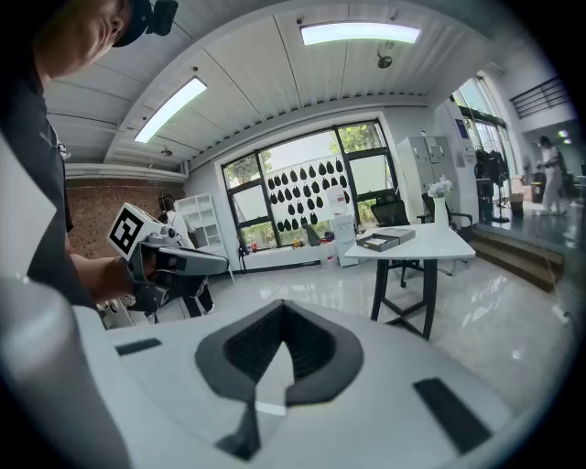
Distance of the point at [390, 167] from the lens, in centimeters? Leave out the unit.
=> 220.4
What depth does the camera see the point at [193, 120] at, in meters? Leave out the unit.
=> 1.535
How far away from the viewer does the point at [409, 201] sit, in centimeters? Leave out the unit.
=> 194.5
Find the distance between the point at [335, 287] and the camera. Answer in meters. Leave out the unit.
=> 1.746
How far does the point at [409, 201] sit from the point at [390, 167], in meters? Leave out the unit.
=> 0.805
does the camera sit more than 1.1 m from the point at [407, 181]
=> Yes
